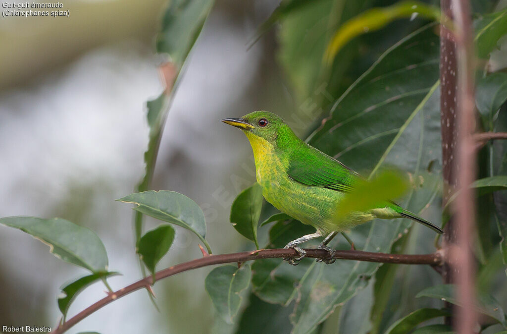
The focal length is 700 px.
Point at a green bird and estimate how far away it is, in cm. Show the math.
Location: (307, 181)
Endpoints: (225, 119), (441, 233)
Apparent size = sqrt((441 - 225)**2 + (233 - 119)**2) = 244 px
Actual size ~ 14.1 cm
Distance from the camera = focal length * actual size / apparent size = 700 * 14.1 / 244 = 40.5 cm
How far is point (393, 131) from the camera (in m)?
0.405
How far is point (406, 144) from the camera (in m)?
0.403
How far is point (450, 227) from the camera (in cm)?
36.1
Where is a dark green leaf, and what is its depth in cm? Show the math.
Location: (171, 209)
Endpoints: (120, 198), (205, 225)
Apparent size = sqrt((205 - 120)**2 + (225 - 198)**2) = 89 px
Actual size ~ 3.9 cm
Distance from the camera = focal length * actual size / apparent size = 700 * 3.9 / 89 = 30.7 cm
